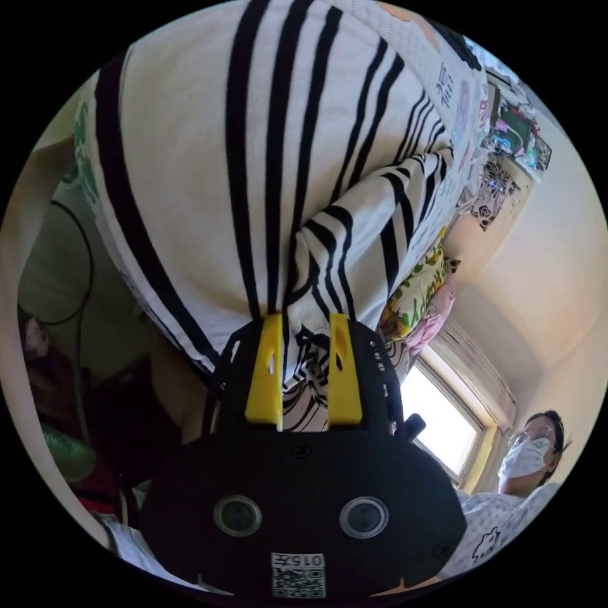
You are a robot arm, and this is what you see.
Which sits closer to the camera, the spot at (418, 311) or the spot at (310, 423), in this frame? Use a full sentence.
Of the two, the spot at (418, 311) and the spot at (310, 423), the one nearest the camera is the spot at (310, 423).
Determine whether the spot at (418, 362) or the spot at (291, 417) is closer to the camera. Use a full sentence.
When the spot at (418, 362) and the spot at (291, 417) are compared by distance to the camera, the closer is the spot at (291, 417).
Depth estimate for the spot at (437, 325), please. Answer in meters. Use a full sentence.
The spot at (437, 325) has a depth from the camera of 1.152 m.
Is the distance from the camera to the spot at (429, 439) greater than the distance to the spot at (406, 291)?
Yes
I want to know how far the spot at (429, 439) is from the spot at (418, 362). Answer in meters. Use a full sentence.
In the real scene, the spot at (429, 439) and the spot at (418, 362) are separated by 0.842 m, point to point.
